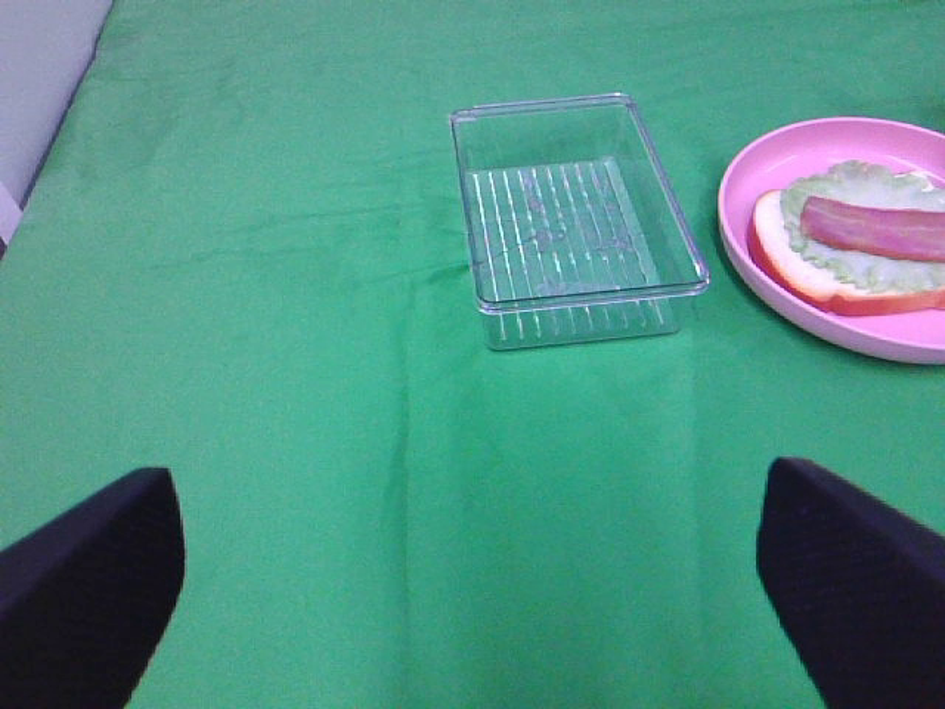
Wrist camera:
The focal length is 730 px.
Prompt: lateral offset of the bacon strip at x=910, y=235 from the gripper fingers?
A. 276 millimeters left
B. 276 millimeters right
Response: B. 276 millimeters right

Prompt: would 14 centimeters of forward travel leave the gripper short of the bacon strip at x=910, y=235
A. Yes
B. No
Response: A. Yes

